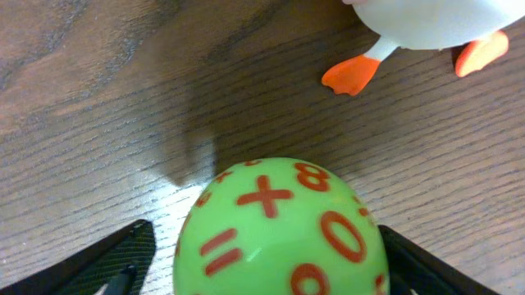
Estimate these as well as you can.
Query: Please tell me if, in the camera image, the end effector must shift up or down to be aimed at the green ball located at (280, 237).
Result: up
